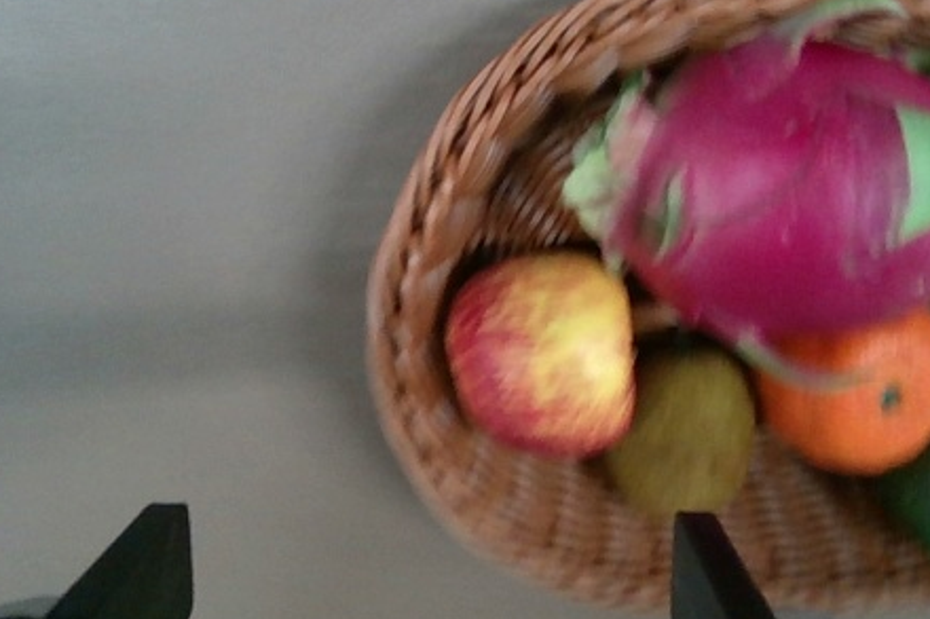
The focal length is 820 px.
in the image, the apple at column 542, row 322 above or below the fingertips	Above
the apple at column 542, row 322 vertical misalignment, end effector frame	Up: 0.032 m
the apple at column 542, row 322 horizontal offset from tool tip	Right: 0.028 m
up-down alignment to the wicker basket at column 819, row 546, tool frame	Down: 0.069 m
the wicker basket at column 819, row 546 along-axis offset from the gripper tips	0.151 m
